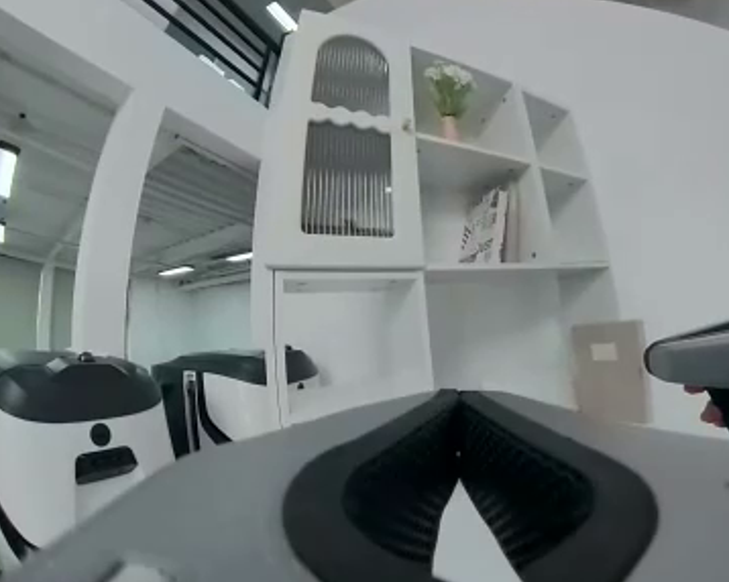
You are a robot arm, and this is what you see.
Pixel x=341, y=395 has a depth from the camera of 0.668 meters.
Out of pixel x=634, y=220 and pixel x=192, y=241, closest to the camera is pixel x=634, y=220.
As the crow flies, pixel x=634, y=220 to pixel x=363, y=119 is 0.937 meters.
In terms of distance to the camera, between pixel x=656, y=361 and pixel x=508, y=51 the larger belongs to pixel x=508, y=51.
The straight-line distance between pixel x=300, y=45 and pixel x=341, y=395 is 0.792 meters.
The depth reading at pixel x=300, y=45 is 0.596 meters.
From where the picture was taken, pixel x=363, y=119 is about 0.622 meters away.
